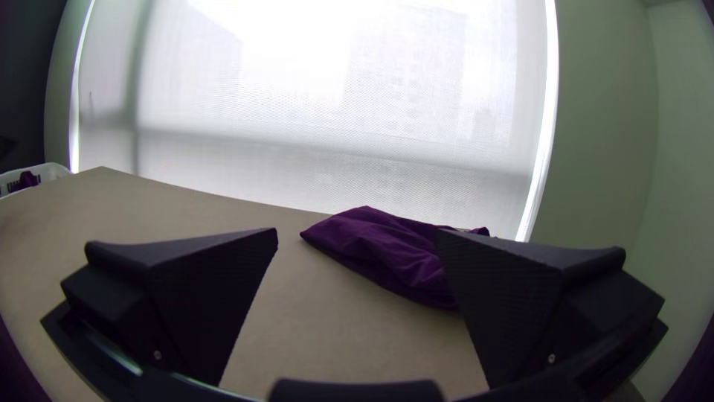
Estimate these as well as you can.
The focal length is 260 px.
Is the surface at (223, 190) at less than 200 centimetres from the camera?
[a] Yes [b] No
a
Which is nearer to the camera, would you say: the surface at (457, 286) or the surface at (297, 90)?
[a] the surface at (457, 286) [b] the surface at (297, 90)
a
How far is the surface at (419, 351) from me, looking through this camera?
[a] 20.8 centimetres [b] 31.8 centimetres
a
Please determine how far apart the surface at (192, 161) and the surface at (455, 39) are.
[a] 218.8 centimetres [b] 81.7 centimetres [c] 133.7 centimetres [d] 358.1 centimetres
b
I'd like to know how much farther the surface at (192, 161) is than the surface at (291, 219) from where the camera is.
[a] 9.5 centimetres [b] 14.0 centimetres [c] 20.8 centimetres [d] 6.4 centimetres
b
